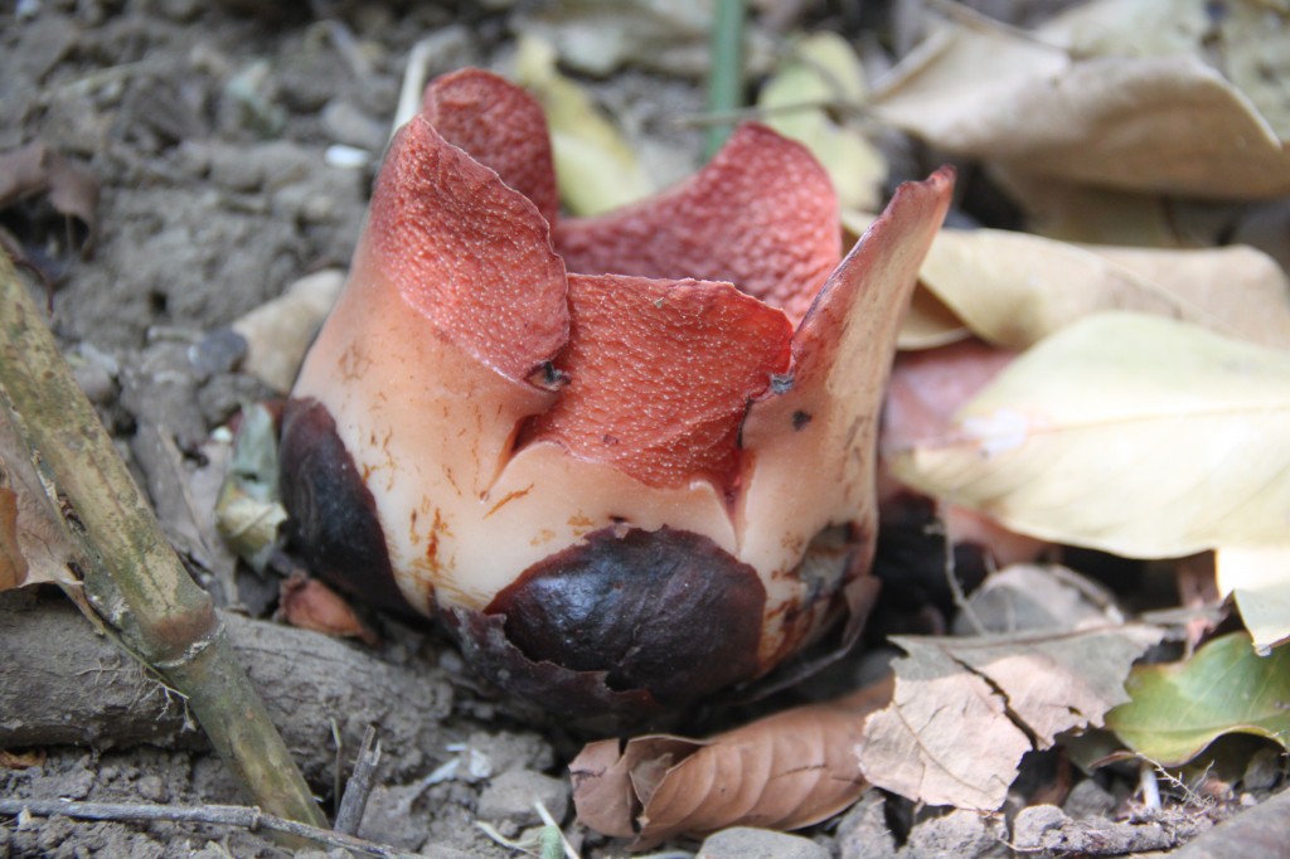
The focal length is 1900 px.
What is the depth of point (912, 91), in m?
0.35
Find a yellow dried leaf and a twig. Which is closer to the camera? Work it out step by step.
Yellow dried leaf: pixel (581, 139), depth ≈ 34.7 cm
Twig: pixel (955, 576), depth ≈ 28.5 cm
Compare the depths: 28.5 < 34.7
Closer: twig
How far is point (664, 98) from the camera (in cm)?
36.7
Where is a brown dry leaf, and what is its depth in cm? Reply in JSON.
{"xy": [730, 775], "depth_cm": 24.5}
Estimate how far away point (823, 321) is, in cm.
22.4
